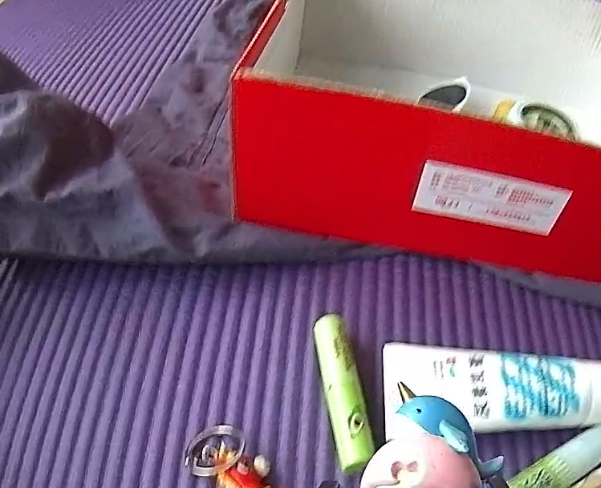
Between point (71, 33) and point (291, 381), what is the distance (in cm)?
47.5

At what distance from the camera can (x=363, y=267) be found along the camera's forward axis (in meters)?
0.361

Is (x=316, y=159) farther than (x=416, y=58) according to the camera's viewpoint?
No

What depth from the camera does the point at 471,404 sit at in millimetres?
271

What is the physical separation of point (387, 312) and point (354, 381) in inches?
2.38

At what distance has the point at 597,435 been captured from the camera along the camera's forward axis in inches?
10.45

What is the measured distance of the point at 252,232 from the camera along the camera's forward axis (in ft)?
1.152

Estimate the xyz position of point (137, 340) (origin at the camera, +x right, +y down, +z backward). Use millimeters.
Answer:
(-90, 50, -320)

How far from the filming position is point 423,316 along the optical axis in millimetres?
337

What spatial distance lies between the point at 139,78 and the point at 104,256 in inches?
9.15

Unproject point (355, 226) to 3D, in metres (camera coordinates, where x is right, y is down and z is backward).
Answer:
(0.032, -0.010, -0.353)

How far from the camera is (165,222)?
13.23 inches

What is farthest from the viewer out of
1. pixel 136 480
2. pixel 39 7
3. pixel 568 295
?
pixel 39 7

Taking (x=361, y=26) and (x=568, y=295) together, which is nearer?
(x=568, y=295)

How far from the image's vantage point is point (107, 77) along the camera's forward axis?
51.5 centimetres

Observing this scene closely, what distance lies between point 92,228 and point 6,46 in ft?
1.246

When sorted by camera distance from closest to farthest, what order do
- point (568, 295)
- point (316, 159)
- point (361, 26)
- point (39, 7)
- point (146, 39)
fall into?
point (316, 159)
point (568, 295)
point (361, 26)
point (146, 39)
point (39, 7)

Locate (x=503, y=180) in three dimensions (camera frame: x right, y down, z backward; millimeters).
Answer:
(105, -36, -304)

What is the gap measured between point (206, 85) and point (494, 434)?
34.7 cm

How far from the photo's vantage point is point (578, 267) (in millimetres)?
343

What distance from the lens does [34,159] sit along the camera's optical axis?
31.8 cm

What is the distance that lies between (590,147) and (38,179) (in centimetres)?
29.4

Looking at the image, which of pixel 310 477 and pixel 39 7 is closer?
pixel 310 477
